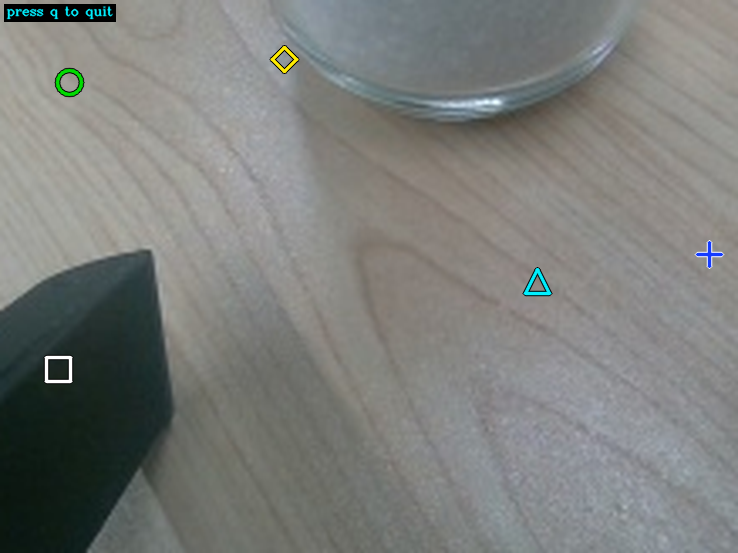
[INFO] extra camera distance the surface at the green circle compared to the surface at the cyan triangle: 2.1cm.
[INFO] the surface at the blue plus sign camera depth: 9.2cm.
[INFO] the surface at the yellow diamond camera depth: 11.2cm.
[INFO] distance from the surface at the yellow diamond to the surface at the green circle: 3.2cm.
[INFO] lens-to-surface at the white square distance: 6.8cm.
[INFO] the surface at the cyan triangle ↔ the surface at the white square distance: 5.5cm.
